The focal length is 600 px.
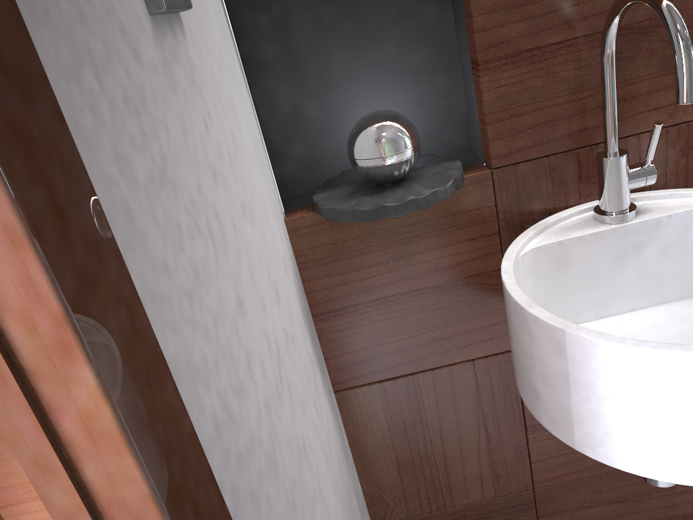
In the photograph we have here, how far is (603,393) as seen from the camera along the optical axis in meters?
0.63

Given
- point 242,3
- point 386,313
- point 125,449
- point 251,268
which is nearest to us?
point 125,449

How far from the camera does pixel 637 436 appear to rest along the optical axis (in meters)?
0.62

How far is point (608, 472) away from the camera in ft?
3.71

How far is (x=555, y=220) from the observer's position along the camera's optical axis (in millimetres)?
880

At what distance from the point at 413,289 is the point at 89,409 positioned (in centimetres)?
76

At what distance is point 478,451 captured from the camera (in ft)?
3.56

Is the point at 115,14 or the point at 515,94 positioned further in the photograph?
the point at 515,94

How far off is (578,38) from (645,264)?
0.33 meters

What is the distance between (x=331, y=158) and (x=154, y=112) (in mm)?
635

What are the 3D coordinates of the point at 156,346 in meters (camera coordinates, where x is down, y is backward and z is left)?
(0.04, -0.26, 0.08)

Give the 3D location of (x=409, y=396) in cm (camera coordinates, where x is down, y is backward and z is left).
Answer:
(23, -103, -11)

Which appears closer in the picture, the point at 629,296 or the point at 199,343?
the point at 199,343

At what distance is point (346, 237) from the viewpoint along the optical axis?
2.95ft

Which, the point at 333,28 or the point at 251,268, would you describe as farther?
the point at 333,28

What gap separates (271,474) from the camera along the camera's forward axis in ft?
1.38

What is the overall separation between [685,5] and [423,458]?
82cm

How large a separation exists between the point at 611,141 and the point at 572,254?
16 centimetres

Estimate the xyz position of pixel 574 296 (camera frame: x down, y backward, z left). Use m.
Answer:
(0.05, -0.88, -0.33)

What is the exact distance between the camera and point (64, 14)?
248 mm

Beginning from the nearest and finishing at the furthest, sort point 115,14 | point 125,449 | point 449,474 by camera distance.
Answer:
point 125,449 < point 115,14 < point 449,474

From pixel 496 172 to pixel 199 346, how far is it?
65 centimetres

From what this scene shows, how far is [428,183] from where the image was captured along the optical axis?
32.0 inches
